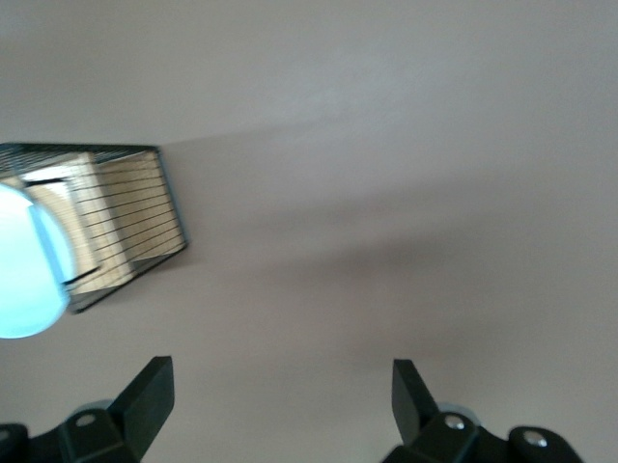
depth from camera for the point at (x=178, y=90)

20.7 inches.

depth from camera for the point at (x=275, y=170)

21.2 inches.

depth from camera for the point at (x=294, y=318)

23.2 inches.

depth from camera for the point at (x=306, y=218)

21.6 inches.

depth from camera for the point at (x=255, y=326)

23.6 inches.

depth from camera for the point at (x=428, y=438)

3.9 inches.

